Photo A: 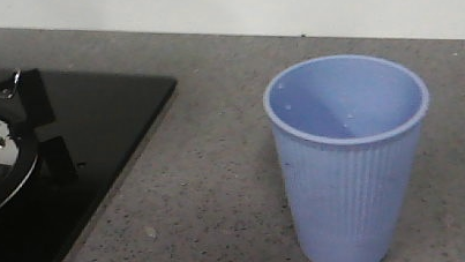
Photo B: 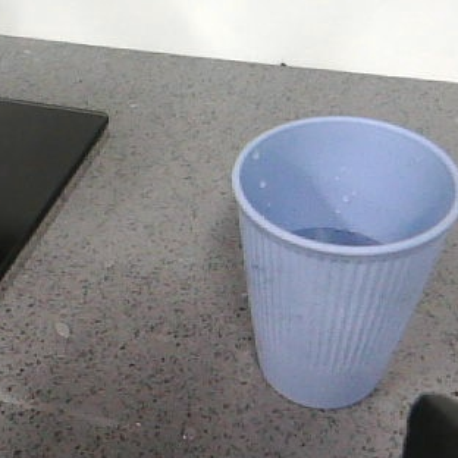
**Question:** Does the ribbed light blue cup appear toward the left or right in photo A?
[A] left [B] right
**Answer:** B

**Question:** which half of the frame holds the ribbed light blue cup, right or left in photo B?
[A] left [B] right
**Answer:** B

